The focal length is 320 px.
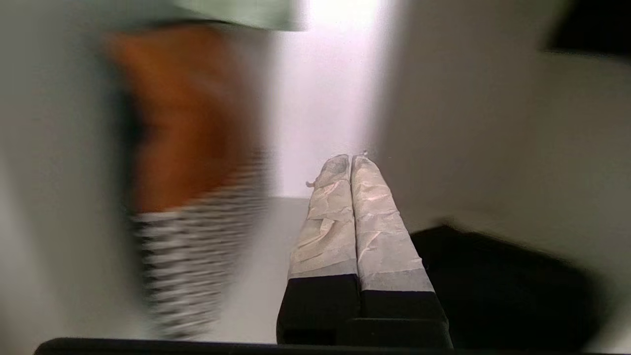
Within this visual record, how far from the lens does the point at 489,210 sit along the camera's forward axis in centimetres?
78.3

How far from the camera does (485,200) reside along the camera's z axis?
2.515ft

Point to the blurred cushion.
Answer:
(192,148)
